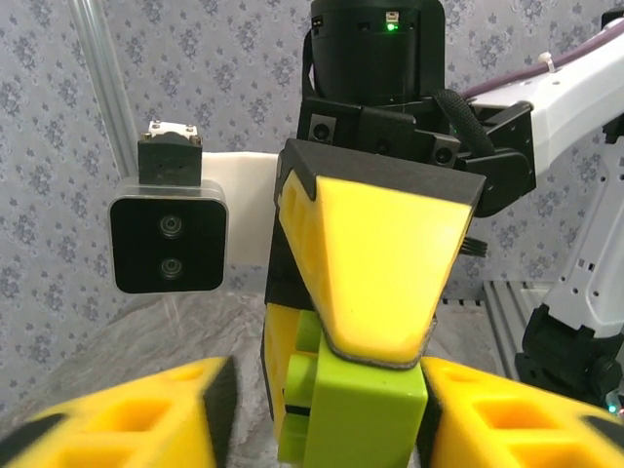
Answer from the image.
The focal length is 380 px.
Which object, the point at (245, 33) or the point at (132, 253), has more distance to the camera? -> point at (245, 33)
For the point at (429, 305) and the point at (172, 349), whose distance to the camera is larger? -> point at (172, 349)
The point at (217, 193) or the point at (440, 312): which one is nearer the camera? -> point at (217, 193)
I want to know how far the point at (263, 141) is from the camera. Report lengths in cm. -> 75.2
